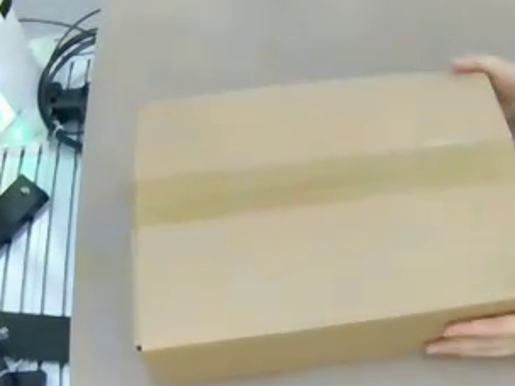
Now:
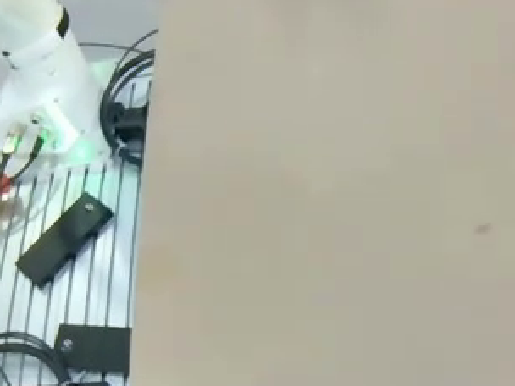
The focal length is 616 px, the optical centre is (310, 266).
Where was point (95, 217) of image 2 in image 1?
[31, 201]
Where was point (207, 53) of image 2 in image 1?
[149, 38]
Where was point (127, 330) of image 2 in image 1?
[64, 319]
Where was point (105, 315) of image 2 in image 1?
[41, 303]
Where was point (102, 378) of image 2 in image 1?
[38, 367]
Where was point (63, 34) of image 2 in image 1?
[5, 14]
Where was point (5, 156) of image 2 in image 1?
out of view
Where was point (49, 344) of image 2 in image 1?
out of view
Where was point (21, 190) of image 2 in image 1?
out of view
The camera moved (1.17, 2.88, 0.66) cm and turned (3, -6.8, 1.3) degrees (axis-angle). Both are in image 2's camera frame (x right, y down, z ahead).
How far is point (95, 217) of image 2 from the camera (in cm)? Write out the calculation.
In image 1: (31, 201)
Lens distortion: too large to triangulate
Estimated depth ≈ 82.4 cm
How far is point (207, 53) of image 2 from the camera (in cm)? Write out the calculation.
In image 1: (149, 38)
Lens distortion: too large to triangulate
Estimated depth ≈ 77.1 cm
